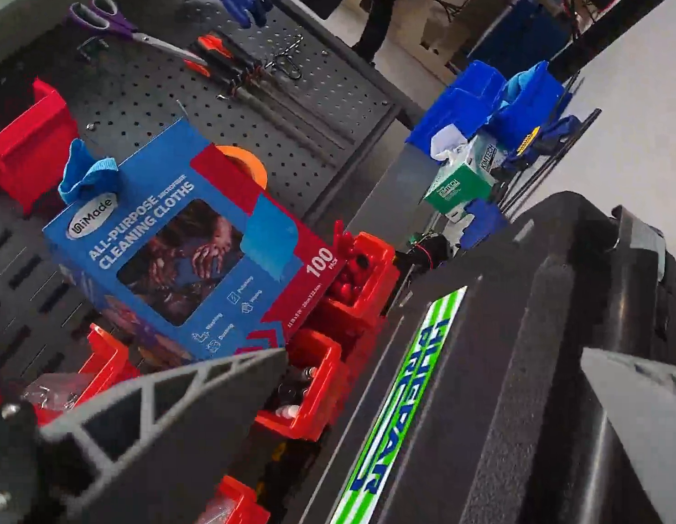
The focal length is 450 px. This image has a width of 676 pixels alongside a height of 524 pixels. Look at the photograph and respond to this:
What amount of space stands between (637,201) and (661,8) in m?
0.451

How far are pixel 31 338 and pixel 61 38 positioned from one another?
1.513 feet

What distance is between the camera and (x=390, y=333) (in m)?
0.344

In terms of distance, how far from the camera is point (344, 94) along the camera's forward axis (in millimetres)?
841

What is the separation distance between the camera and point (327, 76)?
2.754 ft

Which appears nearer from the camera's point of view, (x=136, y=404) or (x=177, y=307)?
(x=136, y=404)

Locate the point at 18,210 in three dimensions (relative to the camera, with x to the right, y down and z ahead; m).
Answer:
(-0.415, -0.063, 0.573)

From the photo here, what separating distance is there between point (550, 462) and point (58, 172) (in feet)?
2.052

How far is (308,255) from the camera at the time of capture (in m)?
0.495

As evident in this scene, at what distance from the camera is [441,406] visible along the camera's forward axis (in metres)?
0.208

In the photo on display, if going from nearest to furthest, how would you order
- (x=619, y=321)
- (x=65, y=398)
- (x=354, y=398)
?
(x=619, y=321) → (x=354, y=398) → (x=65, y=398)

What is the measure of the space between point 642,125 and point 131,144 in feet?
2.204

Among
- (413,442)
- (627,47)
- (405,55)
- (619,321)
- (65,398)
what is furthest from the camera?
(405,55)

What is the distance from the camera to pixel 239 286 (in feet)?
1.488

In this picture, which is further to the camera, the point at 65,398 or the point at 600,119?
the point at 600,119

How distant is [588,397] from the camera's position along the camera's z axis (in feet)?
0.497

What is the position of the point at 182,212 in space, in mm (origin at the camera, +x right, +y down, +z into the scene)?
(-153, -47, 452)

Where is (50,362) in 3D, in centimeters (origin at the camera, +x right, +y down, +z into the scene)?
(-34.2, 11.9, 53.6)

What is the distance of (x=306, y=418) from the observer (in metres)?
0.441

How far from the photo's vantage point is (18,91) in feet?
2.029

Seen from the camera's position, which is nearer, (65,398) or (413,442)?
(413,442)

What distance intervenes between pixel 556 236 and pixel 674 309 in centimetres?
7.1

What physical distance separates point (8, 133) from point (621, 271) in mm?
584
